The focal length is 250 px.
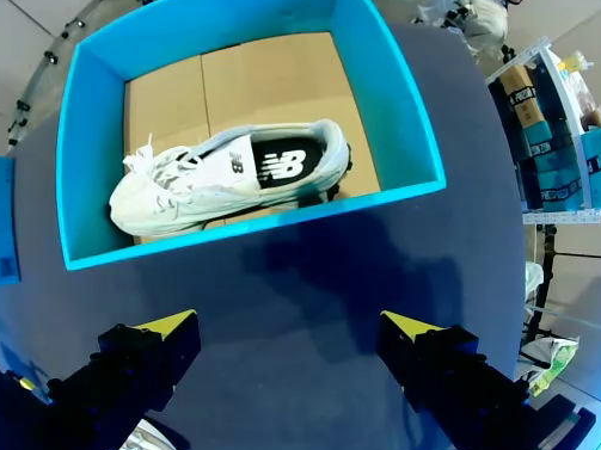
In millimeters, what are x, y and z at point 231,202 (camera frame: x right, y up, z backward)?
(-63, 21, -222)

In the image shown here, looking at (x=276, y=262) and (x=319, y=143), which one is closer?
(x=319, y=143)

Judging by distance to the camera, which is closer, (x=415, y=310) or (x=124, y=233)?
(x=124, y=233)

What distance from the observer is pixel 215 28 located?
260 mm

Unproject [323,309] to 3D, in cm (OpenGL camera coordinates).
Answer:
(3.1, -11.4, -32.3)

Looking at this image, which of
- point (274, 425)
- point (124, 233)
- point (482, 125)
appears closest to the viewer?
point (124, 233)

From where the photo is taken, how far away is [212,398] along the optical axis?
31.2 centimetres

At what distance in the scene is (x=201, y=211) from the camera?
22.9cm

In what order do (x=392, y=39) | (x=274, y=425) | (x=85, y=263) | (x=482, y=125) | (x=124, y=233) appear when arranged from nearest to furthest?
(x=85, y=263) → (x=392, y=39) → (x=124, y=233) → (x=274, y=425) → (x=482, y=125)

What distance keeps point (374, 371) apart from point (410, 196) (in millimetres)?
285

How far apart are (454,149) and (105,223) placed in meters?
0.519

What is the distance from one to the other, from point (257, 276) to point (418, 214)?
0.240m

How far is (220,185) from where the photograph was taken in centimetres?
21.6

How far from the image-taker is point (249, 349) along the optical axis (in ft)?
1.038

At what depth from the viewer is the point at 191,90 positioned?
0.310m

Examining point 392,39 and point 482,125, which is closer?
point 392,39

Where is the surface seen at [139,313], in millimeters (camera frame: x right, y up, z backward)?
(-242, -135, -306)

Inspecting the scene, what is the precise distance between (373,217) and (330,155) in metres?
0.151

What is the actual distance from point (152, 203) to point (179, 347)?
0.194 metres

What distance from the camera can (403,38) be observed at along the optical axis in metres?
0.337

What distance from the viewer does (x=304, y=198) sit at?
0.824 ft

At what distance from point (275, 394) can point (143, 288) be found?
253 mm

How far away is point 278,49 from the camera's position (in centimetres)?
31.7
